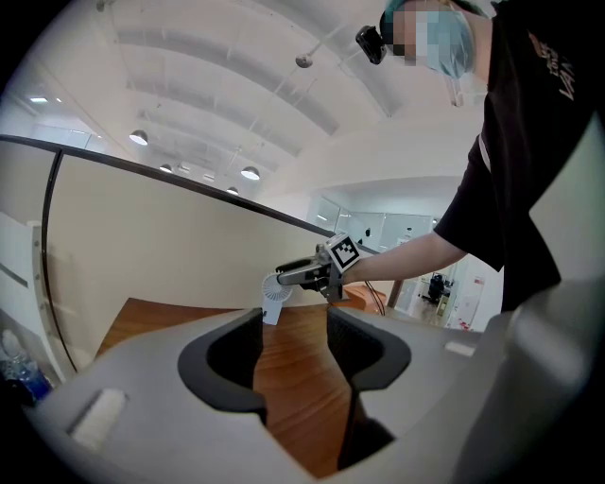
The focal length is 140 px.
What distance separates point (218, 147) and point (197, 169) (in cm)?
136.3

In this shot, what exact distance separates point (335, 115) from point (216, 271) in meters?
3.743

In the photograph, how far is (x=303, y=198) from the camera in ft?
12.555

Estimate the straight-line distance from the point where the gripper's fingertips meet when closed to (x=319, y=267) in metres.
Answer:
0.197

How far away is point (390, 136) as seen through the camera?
1930 millimetres

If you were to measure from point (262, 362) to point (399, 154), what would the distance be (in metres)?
2.777

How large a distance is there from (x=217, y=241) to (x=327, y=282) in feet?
0.871

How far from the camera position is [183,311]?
24.3 cm

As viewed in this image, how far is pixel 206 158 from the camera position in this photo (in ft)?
14.190

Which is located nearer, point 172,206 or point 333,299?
point 172,206

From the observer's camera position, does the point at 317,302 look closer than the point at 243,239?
No

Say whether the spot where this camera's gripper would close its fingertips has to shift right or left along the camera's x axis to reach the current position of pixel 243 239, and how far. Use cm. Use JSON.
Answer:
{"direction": "left", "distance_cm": 14.4}

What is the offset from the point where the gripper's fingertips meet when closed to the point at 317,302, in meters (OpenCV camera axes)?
(0.058, 0.190, 0.405)

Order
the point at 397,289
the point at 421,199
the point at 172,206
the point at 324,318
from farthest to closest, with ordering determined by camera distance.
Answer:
1. the point at 421,199
2. the point at 397,289
3. the point at 324,318
4. the point at 172,206

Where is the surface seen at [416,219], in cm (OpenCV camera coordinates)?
(301.4, -50.7, 307.2)

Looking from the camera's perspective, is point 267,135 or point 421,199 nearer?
point 421,199

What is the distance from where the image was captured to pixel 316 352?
10.20 inches

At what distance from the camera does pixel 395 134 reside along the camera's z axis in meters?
1.855

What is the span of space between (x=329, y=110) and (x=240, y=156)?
330.1 centimetres

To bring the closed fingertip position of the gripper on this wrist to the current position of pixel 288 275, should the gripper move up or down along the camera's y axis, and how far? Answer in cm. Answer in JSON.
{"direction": "down", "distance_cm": 2.5}

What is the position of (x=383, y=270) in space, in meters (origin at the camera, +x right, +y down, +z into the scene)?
(0.194, 0.073, 0.300)

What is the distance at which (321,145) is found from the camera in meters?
3.464

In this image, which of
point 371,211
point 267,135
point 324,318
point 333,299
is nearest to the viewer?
point 333,299

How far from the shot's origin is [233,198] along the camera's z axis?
30.3cm

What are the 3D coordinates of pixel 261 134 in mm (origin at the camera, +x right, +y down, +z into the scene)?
(-1096, -2999, 3474)

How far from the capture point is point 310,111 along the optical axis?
8.383 feet

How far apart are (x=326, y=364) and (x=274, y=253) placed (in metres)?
0.290
